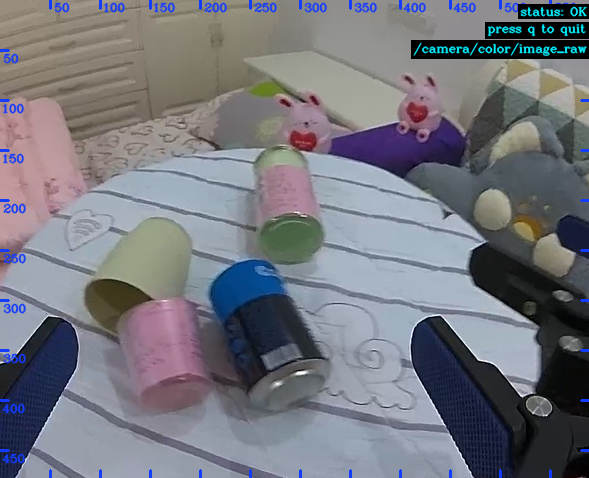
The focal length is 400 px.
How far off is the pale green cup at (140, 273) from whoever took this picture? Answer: Maybe 302 mm.
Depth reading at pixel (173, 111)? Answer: Somewhere near 2044 mm.
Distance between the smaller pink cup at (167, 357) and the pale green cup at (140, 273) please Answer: I get 75 mm.
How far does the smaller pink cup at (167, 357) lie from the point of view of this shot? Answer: About 263 mm from the camera.
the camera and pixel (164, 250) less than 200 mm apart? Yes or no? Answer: no
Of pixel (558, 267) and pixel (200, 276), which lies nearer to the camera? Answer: That's pixel (200, 276).
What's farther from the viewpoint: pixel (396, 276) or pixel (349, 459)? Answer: Pixel (396, 276) is more distant.
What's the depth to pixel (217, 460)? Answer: Somewhere near 256 mm.
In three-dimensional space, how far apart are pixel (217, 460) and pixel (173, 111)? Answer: Looks like 2067 mm.
